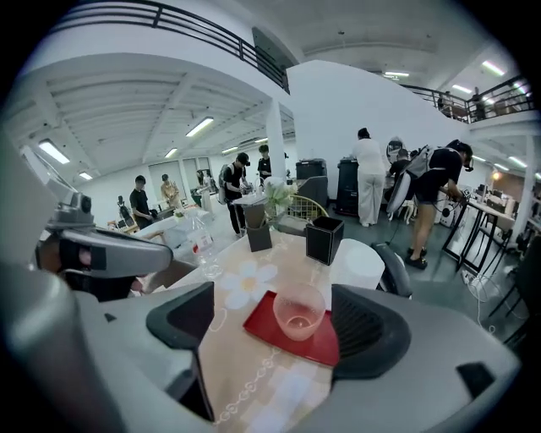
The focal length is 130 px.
Prompt: Is it the case that the cup at (298, 311) is closer to the camera than the point at (371, 190)? True or false?
Response: True

Prompt: Estimate depth: the point at (259, 285). I need it in m. Digits only.
Response: 0.32

Prompt: is the tray at (269, 326) closer than 0.36 meters to the camera
True or false?
Response: True

Prompt: Which is farther from the spot the photo was taken from, the point at (312, 135) or the point at (377, 237)?
Response: point at (312, 135)

